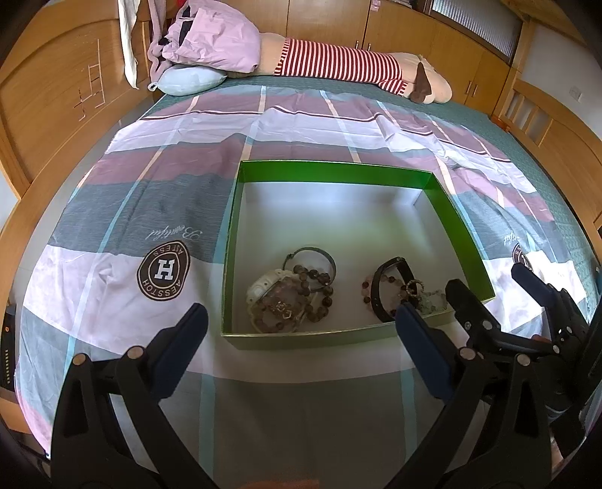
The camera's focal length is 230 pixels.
Determine the distance from the surface at (344,241) to the green box at (338,174). [centimeters]

8.7 cm

Please compute the straight-line distance between the surface at (366,199) and the surface at (152,140). [centimeters]

47.3 cm

In this picture, how far from the camera is the green box at (338,174) in centimeters?

29.1 cm

Tell me the distance between the surface at (140,247) and the surface at (278,372). [centimeters]

23.4 cm

Distance, the surface at (469,355) to the surface at (444,232) in centimeters?

26.0 cm

what depth is the surface at (140,247) at
[centimeters]

25.8 cm

How far does the surface at (278,372) lie from the point of view of this shot in centimeters?

19.7 cm

quick q: the surface at (444,232) farther from cam than the surface at (152,140)? Yes or no?

no

